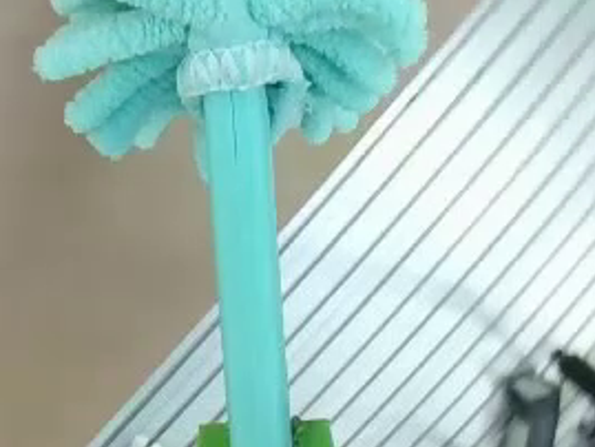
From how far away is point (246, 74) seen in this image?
107mm

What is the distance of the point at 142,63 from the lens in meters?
0.114

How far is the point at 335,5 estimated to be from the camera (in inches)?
4.24

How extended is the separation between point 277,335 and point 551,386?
694 millimetres

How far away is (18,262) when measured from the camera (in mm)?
430

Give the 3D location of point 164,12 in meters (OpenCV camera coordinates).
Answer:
(-0.017, -0.028, 0.104)

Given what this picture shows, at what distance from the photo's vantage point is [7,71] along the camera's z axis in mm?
396

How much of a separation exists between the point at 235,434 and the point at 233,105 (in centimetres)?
4.8

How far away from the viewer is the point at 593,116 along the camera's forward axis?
697 mm

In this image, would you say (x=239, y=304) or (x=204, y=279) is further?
(x=204, y=279)

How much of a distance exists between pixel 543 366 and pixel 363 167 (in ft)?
0.958

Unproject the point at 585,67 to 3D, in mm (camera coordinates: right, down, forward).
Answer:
(258, -138, 678)

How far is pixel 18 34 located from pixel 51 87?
0.034 m

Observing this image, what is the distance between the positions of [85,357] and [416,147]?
1.065 ft

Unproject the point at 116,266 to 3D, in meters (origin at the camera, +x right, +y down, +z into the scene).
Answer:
(-0.103, 0.025, 0.449)

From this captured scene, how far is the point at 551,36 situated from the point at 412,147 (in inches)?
6.32

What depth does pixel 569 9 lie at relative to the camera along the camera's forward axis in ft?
2.149

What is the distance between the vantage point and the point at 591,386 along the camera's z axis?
58.3 centimetres

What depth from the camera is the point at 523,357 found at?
751 millimetres
